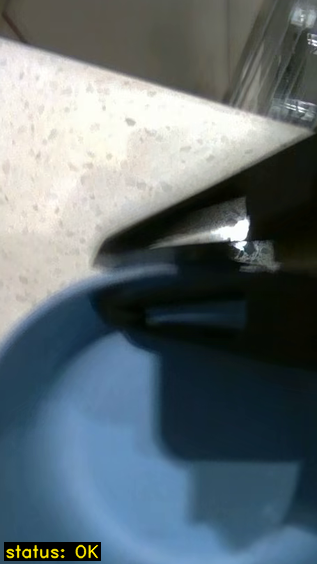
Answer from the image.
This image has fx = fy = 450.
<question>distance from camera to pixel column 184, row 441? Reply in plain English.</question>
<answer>The picture puts pixel column 184, row 441 at a depth of 15.0 centimeters.</answer>
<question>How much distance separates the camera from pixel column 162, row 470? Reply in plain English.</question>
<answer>The distance between the lens and pixel column 162, row 470 is 15.1 centimeters.</answer>
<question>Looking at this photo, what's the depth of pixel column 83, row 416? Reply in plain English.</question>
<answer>The distance between the lens and pixel column 83, row 416 is 15.2 centimeters.</answer>
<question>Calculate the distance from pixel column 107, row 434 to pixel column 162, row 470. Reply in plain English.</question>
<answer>The estimated distance from pixel column 162, row 470 to pixel column 107, row 434 is 2.3 centimeters.</answer>
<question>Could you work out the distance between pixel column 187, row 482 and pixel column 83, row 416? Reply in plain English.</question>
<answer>The Euclidean distance from pixel column 187, row 482 to pixel column 83, row 416 measures 4.2 centimeters.</answer>
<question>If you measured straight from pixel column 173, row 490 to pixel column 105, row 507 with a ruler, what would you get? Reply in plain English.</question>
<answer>Taking depth into account, pixel column 173, row 490 and pixel column 105, row 507 are 2.5 centimeters apart.</answer>
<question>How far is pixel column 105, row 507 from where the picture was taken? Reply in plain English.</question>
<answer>The distance between the camera and pixel column 105, row 507 comes out to 15.1 centimeters.</answer>
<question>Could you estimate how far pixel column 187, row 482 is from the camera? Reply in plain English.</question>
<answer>Pixel column 187, row 482 has a depth from the camera of 15.0 centimeters.</answer>
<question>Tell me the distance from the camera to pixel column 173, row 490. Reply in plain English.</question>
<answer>The range from the camera to pixel column 173, row 490 is 15.0 centimeters.</answer>
